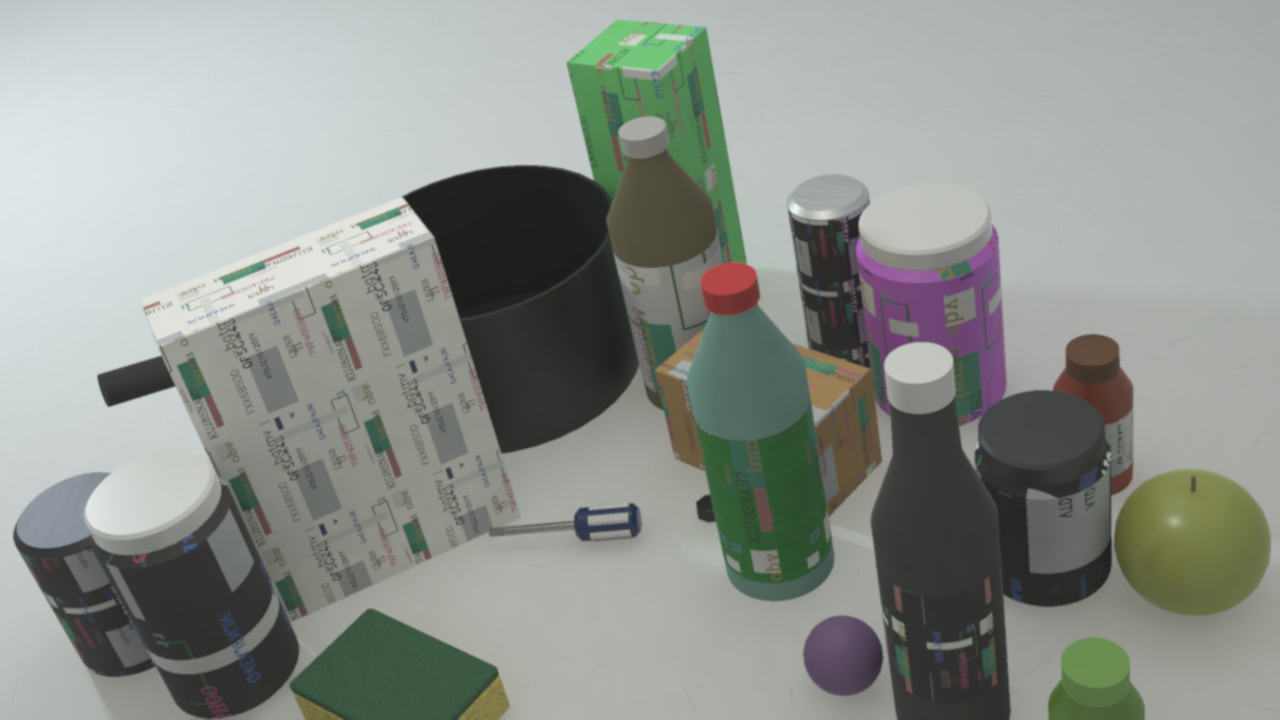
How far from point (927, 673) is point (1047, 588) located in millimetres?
120

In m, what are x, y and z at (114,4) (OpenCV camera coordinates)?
(-0.657, -0.444, 1.932)

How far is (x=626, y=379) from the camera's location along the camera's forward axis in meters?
1.092

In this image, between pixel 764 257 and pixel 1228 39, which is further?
pixel 1228 39

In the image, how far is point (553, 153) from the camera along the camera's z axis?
4.591 feet

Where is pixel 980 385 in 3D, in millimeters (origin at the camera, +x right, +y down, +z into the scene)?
(215, 16, 977)

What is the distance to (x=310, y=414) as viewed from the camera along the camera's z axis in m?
0.899

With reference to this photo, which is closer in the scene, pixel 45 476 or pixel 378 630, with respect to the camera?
pixel 378 630

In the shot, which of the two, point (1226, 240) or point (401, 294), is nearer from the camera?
point (401, 294)

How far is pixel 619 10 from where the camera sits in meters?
1.628

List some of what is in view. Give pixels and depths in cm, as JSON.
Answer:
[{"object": "jar", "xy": [192, 583], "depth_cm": 84.4}]

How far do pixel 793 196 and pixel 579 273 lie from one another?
5.83 inches

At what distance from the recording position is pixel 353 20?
174.3cm

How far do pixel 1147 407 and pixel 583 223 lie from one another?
1.381ft

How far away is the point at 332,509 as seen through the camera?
0.937 meters

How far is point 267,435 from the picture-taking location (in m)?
0.893

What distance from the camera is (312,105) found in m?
1.580

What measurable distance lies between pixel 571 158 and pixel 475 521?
489mm
